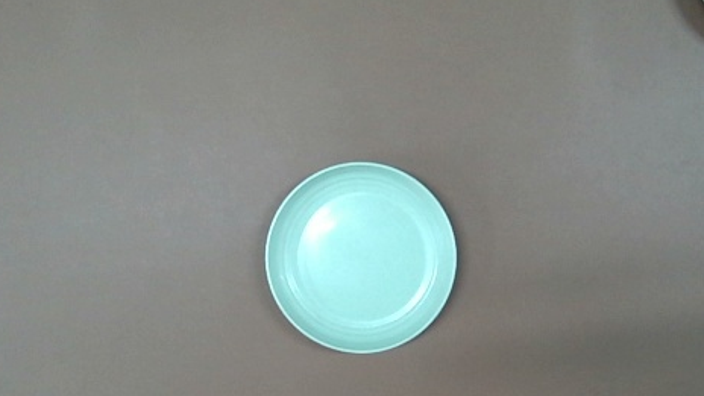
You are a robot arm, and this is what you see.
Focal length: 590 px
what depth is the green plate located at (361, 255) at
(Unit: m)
0.637 m, roughly.
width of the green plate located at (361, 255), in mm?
About 199 mm, judging by the image.
